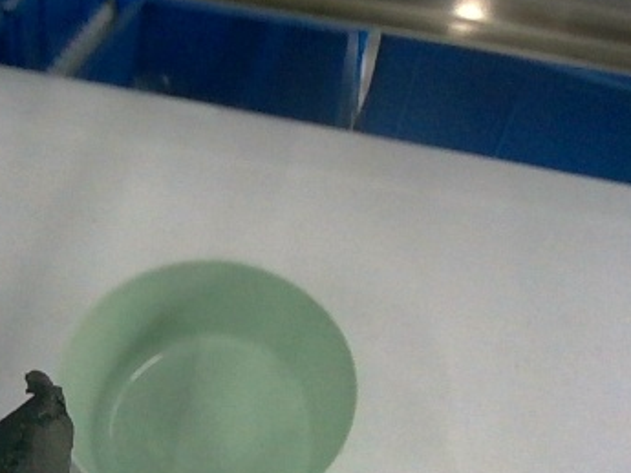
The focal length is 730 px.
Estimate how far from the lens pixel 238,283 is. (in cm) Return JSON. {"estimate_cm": 34.0}
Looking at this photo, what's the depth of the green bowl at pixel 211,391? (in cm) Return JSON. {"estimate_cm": 34.0}
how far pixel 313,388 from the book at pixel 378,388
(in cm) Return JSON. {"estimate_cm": null}
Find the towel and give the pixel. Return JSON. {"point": null}
